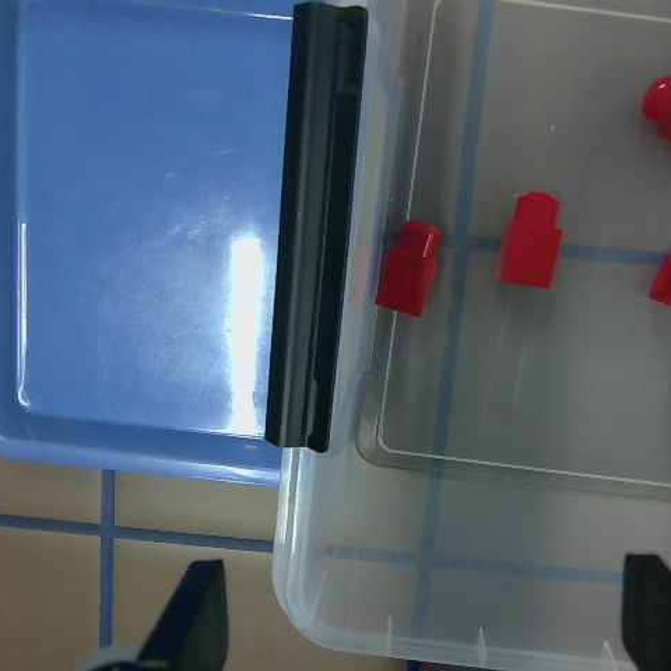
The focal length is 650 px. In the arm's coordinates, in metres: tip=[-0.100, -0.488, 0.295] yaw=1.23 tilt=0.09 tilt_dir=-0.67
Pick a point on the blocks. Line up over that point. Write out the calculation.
Blocks: pixel (408, 269)
Spot straight below the gripper: (399, 340)
Error right in the picture ≈ 0.005 m
Error up in the picture ≈ 0.054 m
Picture right, in the arm's axes = (cos(yaw), sin(yaw)) = (cos(1.23), sin(1.23)) = (0.334, 0.942)
Picture up, in the arm's axes = (-sin(yaw), cos(yaw)) = (-0.942, 0.334)
Move = error right · picture right + error up · picture up = 0.005 · (0.334, 0.942) + 0.054 · (-0.942, 0.334) = (-0.049, 0.023) m
Goal = tip + move = (-0.100, -0.488) + (-0.049, 0.023) = (-0.149, -0.465) m
Length of the move = √((-0.049)² + 0.023²) = 0.054 m
Lined up to begin with (within 0.02 m)? 0.054 ≥ 0.02, so no
